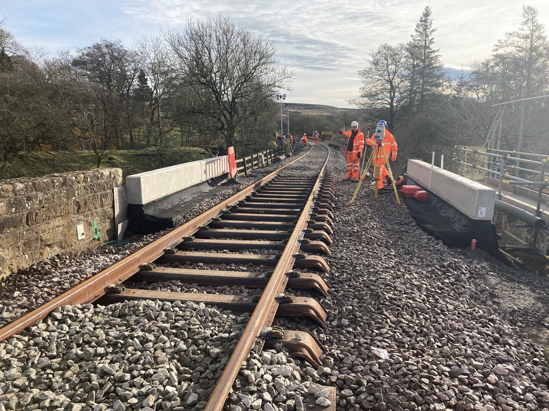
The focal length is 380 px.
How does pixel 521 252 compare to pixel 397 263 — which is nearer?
pixel 397 263

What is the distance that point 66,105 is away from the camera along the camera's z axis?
63.4 ft

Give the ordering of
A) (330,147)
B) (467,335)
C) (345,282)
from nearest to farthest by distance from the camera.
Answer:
(467,335)
(345,282)
(330,147)

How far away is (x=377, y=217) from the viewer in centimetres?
809

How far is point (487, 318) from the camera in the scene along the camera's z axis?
382 centimetres

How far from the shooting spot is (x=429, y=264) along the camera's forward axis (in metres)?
5.23

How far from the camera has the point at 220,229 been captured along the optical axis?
645cm

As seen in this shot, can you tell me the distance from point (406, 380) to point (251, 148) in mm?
27768

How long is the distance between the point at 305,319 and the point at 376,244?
9.48 feet

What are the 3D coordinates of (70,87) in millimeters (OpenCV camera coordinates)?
(-11103, -6461, 20766)

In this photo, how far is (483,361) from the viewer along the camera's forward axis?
3039 mm

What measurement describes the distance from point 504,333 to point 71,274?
464 centimetres

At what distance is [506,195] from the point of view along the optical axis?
952 centimetres

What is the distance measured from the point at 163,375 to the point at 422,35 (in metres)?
48.4

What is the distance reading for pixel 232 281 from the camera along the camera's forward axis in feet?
13.9

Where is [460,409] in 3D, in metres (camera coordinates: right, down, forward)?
(1.23, 1.35, 2.52)

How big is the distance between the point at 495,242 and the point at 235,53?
21.4 m

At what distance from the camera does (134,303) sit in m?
3.52

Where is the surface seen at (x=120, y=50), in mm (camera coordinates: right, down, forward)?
(-15890, -15990, 39344)

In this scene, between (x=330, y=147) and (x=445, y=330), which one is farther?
(x=330, y=147)

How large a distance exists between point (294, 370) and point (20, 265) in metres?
3.79

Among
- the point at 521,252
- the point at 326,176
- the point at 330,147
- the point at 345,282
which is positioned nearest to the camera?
the point at 345,282

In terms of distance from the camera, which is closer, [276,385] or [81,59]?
[276,385]
